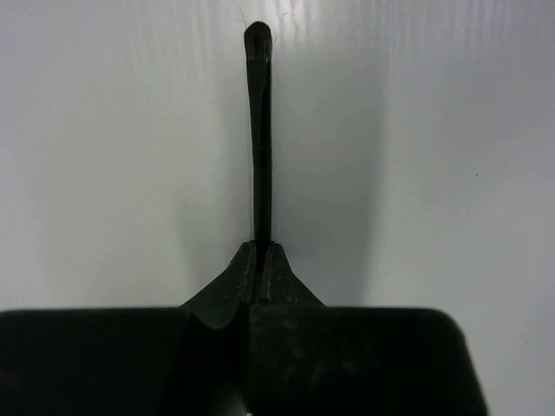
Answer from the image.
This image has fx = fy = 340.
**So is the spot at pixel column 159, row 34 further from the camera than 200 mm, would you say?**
No

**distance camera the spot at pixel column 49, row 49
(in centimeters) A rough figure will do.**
Approximately 12 cm.

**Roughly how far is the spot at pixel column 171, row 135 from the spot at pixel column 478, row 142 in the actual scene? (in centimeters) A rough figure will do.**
Roughly 12 cm in a straight line.

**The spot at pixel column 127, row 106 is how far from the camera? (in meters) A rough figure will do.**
Roughly 0.13 m.

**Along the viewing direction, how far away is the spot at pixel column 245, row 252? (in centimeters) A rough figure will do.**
The spot at pixel column 245, row 252 sits about 13 cm away.

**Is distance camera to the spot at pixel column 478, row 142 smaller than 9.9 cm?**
No

